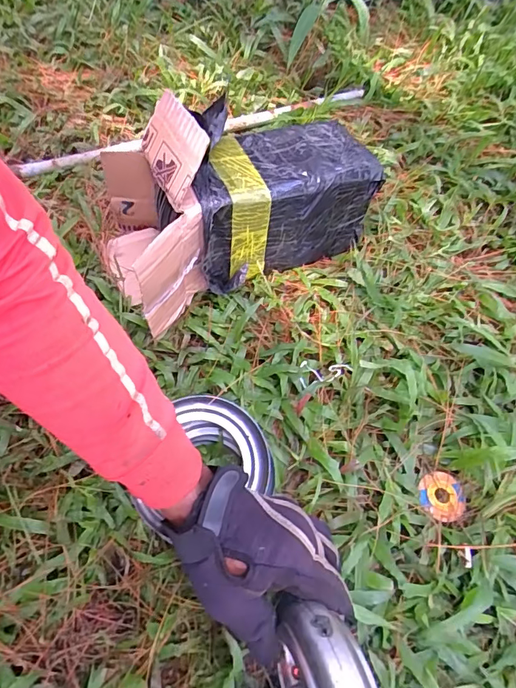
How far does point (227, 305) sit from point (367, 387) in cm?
20.6

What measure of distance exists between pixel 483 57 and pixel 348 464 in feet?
2.869

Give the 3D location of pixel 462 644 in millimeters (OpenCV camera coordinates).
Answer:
(187, 274, 398)

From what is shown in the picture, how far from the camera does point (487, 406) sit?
1.695 feet

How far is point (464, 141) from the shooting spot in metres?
0.775

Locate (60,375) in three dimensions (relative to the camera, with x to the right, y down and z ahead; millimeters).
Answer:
(-129, 20, 284)

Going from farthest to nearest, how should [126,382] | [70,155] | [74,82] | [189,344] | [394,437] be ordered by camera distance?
1. [74,82]
2. [70,155]
3. [189,344]
4. [394,437]
5. [126,382]

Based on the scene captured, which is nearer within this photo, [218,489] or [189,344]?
[218,489]

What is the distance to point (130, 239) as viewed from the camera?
0.618 metres

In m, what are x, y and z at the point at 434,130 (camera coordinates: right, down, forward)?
(0.321, -0.390, 0.795)

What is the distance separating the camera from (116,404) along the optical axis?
306 mm

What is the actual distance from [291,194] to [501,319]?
319 millimetres

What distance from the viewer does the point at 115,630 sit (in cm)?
38.0

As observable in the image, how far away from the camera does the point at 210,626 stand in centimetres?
40.3

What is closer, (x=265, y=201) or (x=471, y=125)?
(x=265, y=201)

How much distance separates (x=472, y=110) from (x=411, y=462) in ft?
2.190

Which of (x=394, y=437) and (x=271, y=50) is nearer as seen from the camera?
(x=394, y=437)

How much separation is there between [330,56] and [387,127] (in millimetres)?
214

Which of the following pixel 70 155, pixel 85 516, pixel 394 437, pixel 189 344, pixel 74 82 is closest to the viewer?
pixel 85 516

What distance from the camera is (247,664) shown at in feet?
1.271

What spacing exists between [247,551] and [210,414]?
0.146 meters

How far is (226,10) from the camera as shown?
3.194 feet

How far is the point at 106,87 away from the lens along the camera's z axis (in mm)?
829
